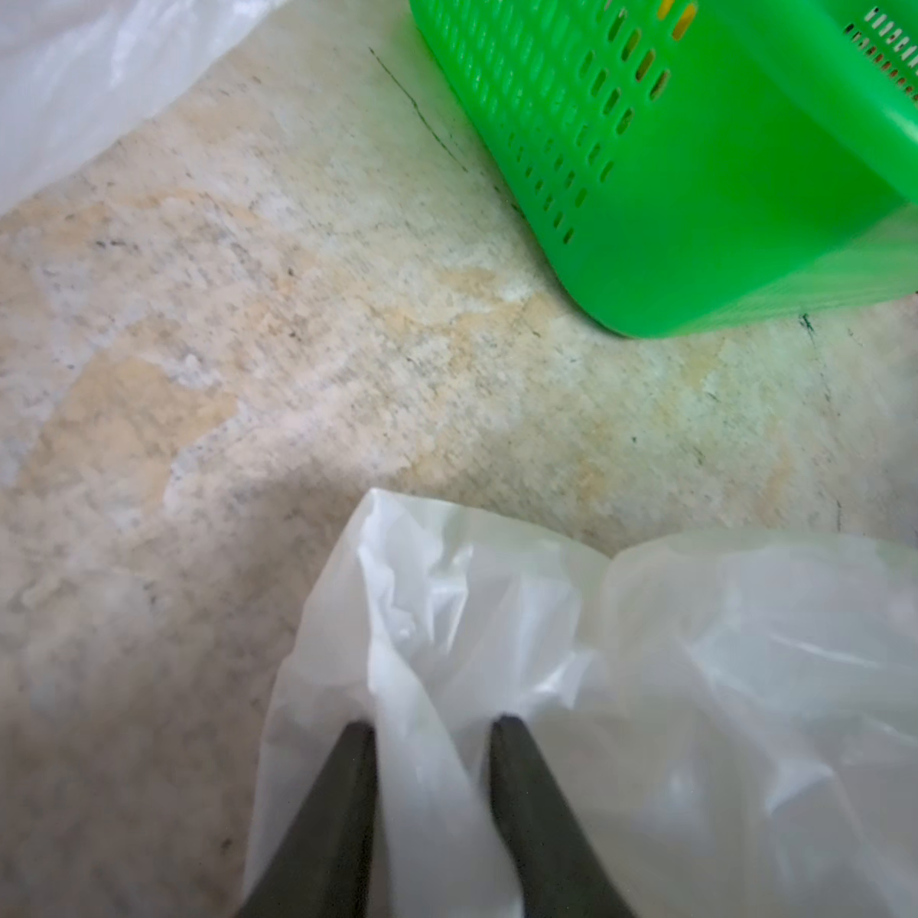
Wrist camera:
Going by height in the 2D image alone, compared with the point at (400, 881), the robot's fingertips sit higher.
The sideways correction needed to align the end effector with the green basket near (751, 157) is 8 centimetres right.
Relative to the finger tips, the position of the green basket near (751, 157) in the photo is higher.
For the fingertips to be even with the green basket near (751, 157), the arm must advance 8 centimetres.
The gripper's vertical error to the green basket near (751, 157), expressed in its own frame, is 9 centimetres up.
